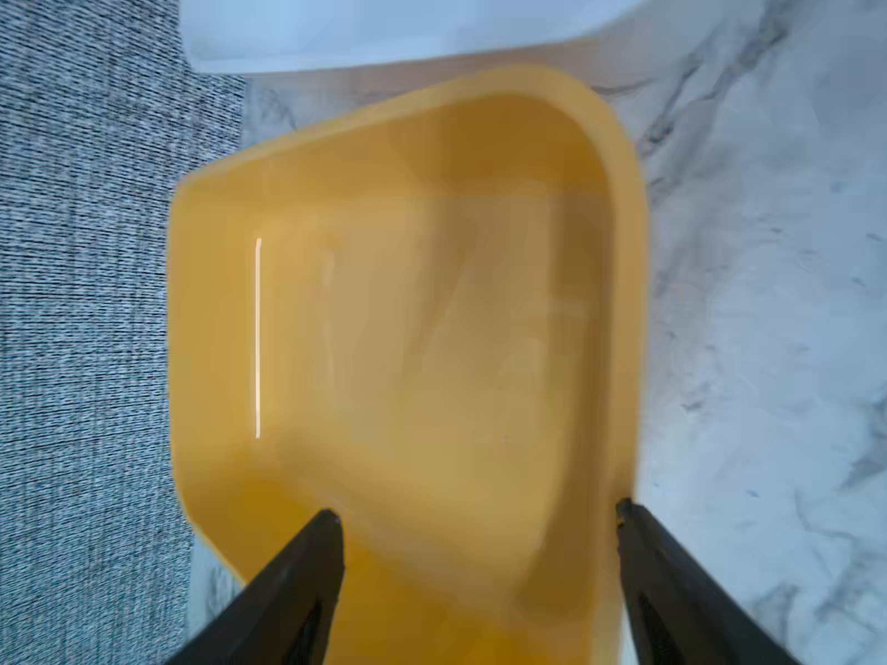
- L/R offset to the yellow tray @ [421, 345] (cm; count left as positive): +3.5
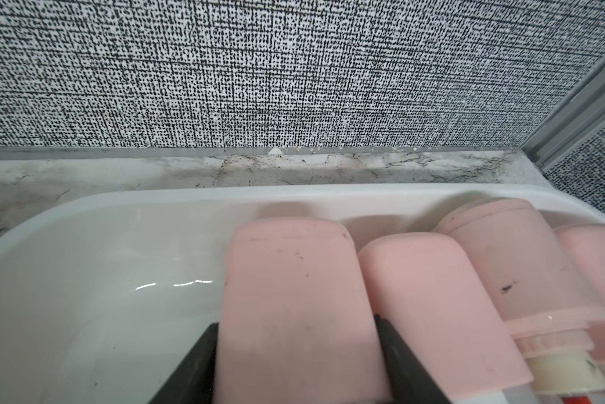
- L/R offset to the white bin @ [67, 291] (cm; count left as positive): +11.9
